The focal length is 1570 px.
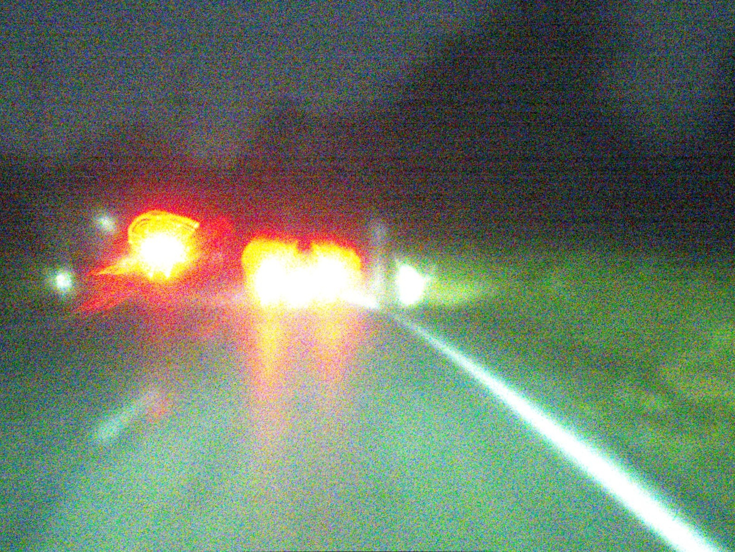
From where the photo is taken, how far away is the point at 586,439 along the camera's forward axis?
12.4 metres

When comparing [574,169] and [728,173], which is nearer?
[728,173]

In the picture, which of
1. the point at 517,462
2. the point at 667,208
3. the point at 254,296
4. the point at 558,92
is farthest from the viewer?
the point at 558,92

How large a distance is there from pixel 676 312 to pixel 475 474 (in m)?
19.3

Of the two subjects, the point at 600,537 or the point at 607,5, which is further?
the point at 607,5

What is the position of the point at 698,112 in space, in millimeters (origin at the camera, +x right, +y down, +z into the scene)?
(7532, -3677, 35823)

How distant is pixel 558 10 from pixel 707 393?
98.2ft

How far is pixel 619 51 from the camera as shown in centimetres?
4762

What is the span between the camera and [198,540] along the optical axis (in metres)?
8.15

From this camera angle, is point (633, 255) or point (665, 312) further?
point (633, 255)

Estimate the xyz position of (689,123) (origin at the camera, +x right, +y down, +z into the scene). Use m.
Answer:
(7.33, -3.43, 35.81)

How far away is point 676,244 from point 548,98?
12.4m

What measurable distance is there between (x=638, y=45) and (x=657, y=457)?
37.8 m

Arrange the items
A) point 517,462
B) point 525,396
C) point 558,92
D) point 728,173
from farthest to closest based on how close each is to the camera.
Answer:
1. point 558,92
2. point 728,173
3. point 525,396
4. point 517,462

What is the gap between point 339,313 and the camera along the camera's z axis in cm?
3257

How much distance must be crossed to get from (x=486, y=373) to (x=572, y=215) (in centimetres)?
2825

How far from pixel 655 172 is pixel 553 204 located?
7.60 meters

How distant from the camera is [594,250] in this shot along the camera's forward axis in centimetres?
4212

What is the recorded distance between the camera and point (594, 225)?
46347 millimetres

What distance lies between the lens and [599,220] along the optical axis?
1840 inches

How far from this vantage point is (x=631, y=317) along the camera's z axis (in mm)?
31935

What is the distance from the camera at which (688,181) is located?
34.6 meters

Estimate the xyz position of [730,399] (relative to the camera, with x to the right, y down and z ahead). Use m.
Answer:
(4.03, 1.37, 17.52)
